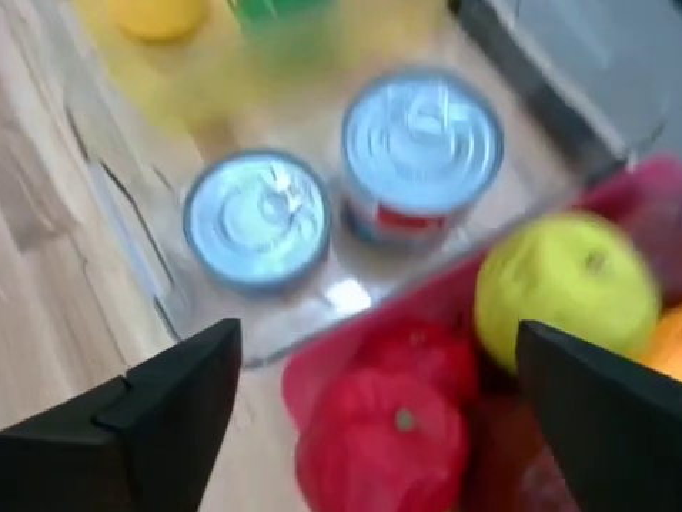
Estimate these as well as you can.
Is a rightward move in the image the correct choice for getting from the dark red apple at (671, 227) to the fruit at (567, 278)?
no
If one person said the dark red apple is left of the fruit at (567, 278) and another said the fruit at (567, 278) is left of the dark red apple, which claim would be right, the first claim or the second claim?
the second claim
